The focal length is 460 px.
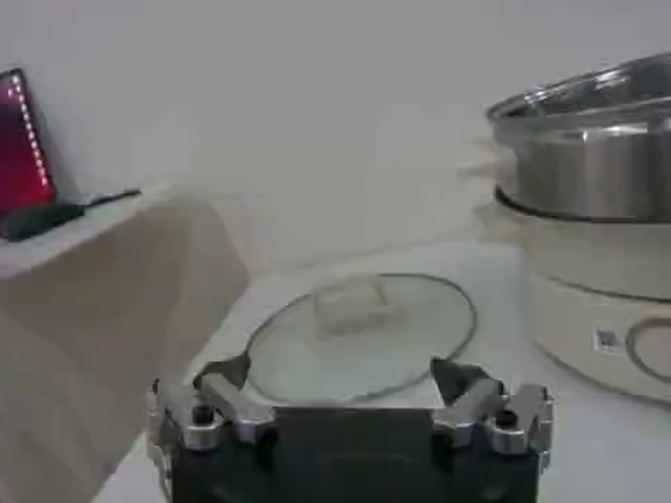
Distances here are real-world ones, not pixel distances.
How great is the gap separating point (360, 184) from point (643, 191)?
51.8cm

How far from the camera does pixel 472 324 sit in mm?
508

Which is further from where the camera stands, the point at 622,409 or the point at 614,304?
the point at 622,409

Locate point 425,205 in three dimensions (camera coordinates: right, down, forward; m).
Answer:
(0.146, -0.076, 0.763)

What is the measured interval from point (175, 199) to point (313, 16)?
1.278 feet

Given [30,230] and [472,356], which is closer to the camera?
[472,356]

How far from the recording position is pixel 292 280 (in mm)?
783

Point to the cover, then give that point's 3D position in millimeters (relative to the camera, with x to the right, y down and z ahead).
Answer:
(362,332), at (31, 97, 553)

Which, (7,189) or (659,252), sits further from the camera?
(7,189)

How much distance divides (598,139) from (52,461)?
1353 mm

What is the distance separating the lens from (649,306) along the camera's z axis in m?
0.309

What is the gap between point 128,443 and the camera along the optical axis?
1067mm

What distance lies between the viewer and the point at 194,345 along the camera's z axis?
0.937 meters

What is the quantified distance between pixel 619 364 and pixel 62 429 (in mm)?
1186

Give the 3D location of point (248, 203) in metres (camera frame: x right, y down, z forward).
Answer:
(-0.153, -0.084, 0.810)

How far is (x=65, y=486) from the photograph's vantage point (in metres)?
1.156

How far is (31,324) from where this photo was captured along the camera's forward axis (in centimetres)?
97.7

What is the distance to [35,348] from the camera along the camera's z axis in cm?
99.6
